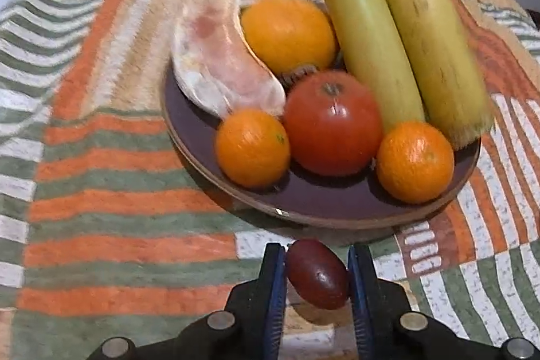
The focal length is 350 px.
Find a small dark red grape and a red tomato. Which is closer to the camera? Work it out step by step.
Small dark red grape: at (316, 273), depth ≈ 11.5 cm
Red tomato: at (332, 122), depth ≈ 14.9 cm
Compare the depths: 11.5 < 14.9
Closer to the camera: small dark red grape
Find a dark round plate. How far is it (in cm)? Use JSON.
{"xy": [319, 200], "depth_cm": 16.0}
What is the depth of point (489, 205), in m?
0.182
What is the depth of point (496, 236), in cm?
17.4
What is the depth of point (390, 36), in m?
0.173
